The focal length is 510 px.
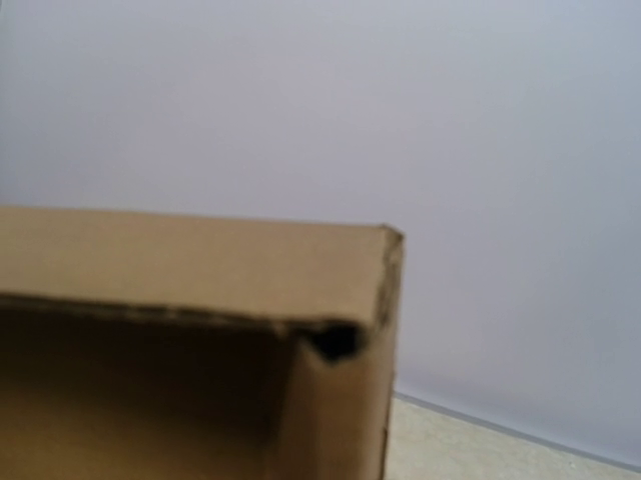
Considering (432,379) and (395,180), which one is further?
(432,379)

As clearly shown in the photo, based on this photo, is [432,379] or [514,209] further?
[432,379]

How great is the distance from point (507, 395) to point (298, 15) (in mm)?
537

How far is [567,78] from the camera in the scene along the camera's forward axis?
0.511 metres

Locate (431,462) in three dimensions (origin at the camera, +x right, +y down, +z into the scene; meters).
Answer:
(0.124, 0.238, 0.514)

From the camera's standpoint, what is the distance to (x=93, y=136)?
2.115 feet

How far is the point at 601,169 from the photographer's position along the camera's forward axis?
529 millimetres

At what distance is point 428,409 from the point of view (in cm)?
60.9

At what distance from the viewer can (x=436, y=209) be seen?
0.582 m

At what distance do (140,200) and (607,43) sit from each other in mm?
596

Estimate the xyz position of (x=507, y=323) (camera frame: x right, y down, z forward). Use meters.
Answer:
(0.236, 0.102, 0.602)

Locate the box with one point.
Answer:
(342, 300)

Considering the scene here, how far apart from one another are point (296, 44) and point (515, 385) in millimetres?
501

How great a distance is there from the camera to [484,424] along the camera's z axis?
61.7 cm

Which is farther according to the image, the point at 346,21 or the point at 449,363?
the point at 449,363

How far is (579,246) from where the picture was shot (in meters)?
0.558

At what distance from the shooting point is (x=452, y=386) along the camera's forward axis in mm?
640

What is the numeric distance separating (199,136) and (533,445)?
22.42 inches
